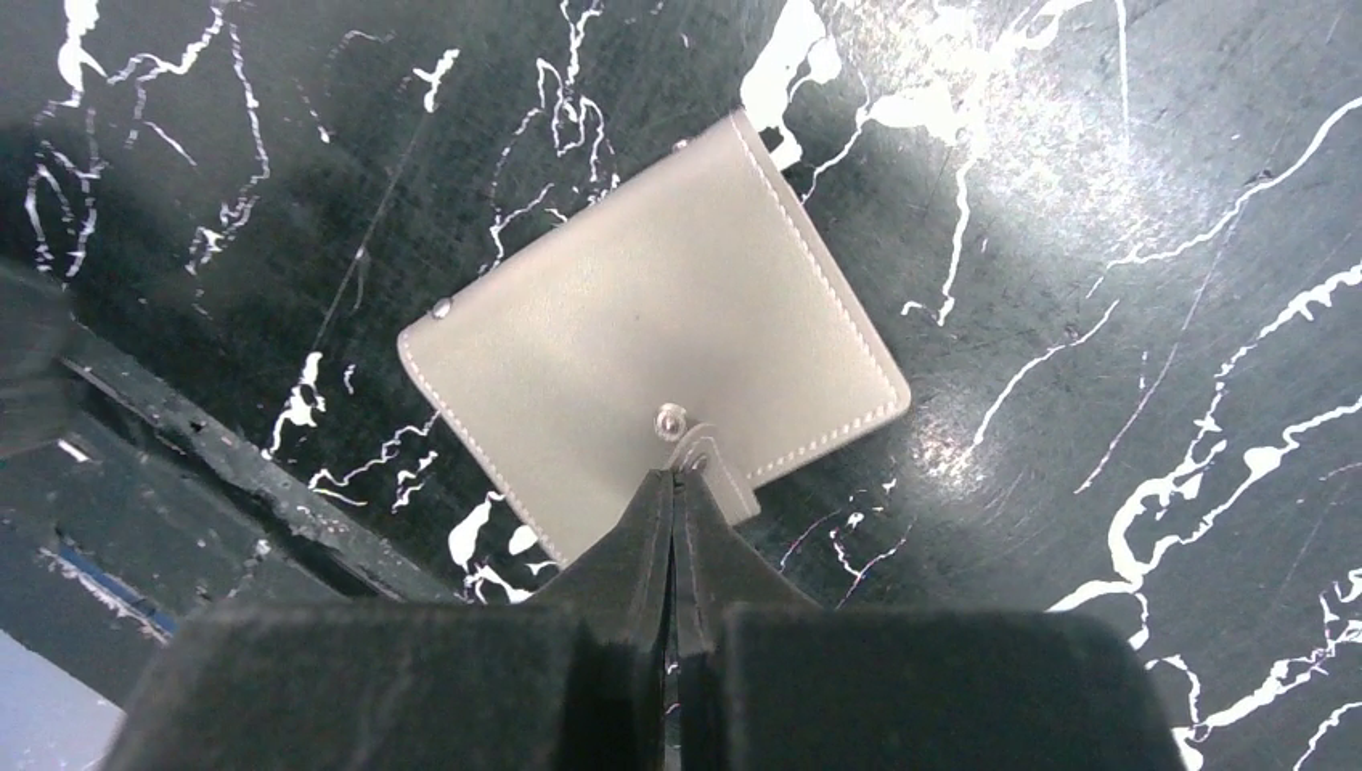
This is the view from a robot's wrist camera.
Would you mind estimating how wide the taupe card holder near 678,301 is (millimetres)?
roughly 102 mm
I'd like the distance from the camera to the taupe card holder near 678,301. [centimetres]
roughly 16.2 cm
